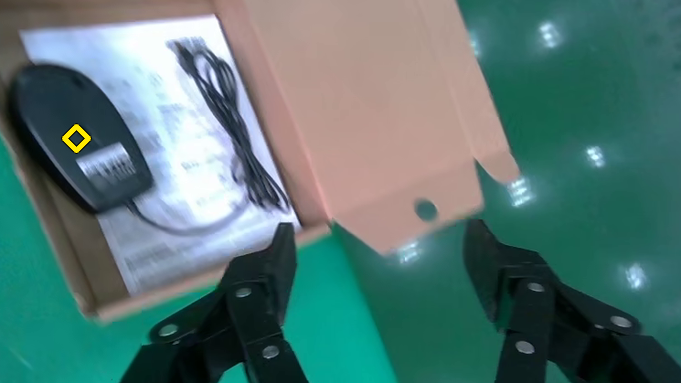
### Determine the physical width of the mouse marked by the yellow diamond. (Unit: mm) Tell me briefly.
I'd put it at 61 mm.

